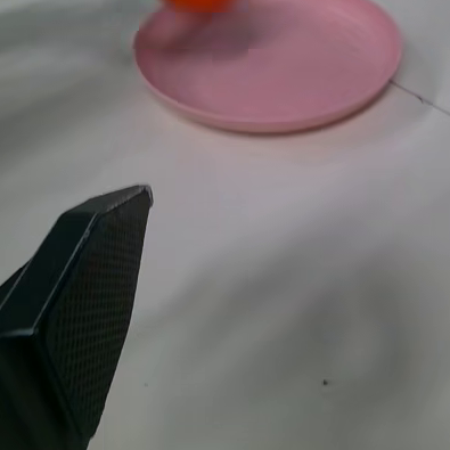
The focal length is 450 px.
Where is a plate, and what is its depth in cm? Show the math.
Location: (283, 57)
Opposite edges: (135, 55), (401, 55)
Size in pixels = 401 - 135 = 266 px
Real size ≈ 19.5 cm
Distance = focal length · real size / size in pixels = 450 · 19.5 / 266 = 33.0 cm
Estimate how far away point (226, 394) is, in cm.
17.7
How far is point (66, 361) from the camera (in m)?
0.063
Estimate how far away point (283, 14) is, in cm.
39.2
